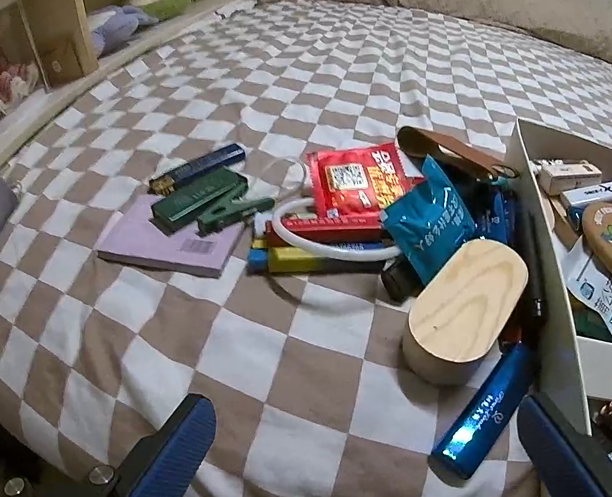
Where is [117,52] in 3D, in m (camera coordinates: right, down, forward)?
(-0.361, -0.370, 0.539)

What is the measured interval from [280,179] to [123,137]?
193mm

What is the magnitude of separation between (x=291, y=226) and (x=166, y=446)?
148 mm

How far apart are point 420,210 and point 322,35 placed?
1.770 ft

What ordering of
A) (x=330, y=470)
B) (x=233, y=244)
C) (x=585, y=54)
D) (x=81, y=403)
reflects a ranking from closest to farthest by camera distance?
(x=330, y=470) → (x=81, y=403) → (x=233, y=244) → (x=585, y=54)

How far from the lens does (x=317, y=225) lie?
21.0 cm

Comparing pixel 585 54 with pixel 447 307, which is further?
pixel 585 54

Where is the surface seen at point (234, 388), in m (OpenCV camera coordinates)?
(-0.035, 0.064, 0.160)

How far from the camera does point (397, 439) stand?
14.2 cm

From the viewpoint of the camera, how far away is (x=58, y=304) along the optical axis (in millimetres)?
196

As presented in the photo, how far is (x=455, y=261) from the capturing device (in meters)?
0.181

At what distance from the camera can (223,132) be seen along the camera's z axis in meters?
0.330

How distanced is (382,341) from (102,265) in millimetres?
183

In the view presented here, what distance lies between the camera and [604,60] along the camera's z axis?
678 mm

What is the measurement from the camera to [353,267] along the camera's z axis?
0.695 feet

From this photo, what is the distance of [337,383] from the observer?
0.161 m

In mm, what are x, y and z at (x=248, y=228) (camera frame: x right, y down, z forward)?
(-38, -13, 236)

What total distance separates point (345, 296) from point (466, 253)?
0.232ft

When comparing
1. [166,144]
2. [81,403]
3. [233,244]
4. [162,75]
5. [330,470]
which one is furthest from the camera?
[162,75]

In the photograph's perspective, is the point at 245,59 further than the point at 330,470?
Yes

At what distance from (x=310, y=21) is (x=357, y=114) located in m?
0.451

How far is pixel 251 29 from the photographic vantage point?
0.619 metres
